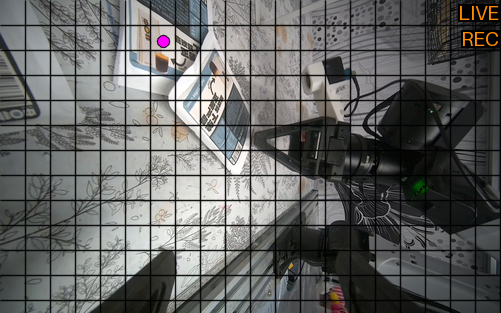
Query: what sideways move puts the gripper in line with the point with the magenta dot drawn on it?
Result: Left 7.0 cm.
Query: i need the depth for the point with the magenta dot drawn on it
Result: 13.6 cm.
